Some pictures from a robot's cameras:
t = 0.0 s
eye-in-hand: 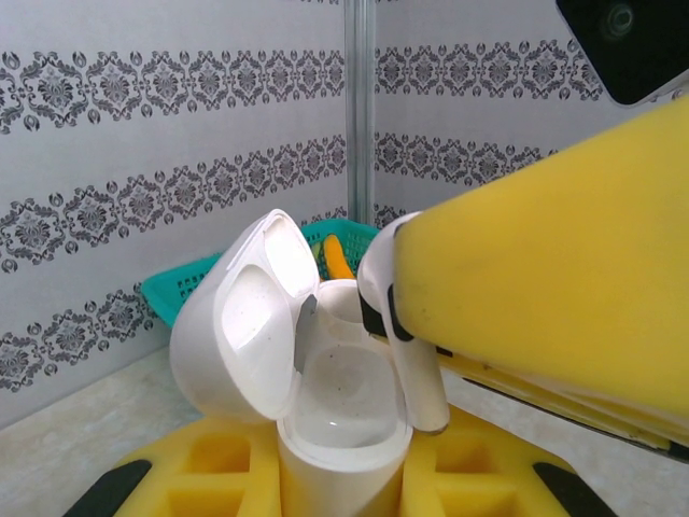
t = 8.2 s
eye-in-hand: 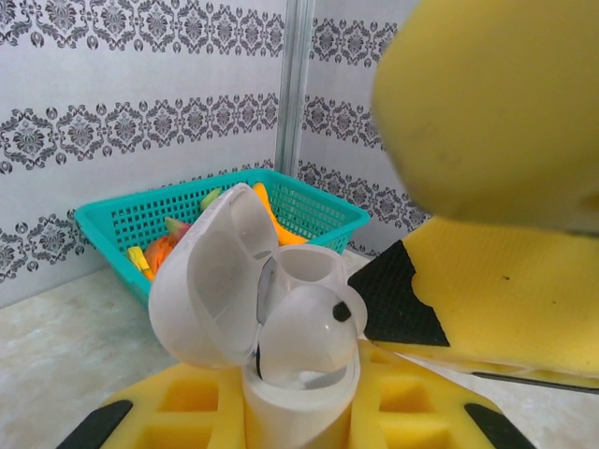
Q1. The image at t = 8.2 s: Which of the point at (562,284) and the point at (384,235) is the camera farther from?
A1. point at (384,235)

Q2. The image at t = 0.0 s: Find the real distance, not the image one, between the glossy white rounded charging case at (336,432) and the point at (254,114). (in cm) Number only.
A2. 60.2

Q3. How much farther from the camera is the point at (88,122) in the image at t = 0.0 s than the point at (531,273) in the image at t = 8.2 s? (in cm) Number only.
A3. 37.9

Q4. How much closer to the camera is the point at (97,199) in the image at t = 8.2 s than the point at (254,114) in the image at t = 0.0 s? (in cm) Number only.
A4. 9.2

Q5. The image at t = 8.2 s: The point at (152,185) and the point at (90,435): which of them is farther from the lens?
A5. point at (152,185)

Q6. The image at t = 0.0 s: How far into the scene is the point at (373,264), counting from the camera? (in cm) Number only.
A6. 6.5

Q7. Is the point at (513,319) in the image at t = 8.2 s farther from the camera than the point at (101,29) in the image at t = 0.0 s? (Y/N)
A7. N

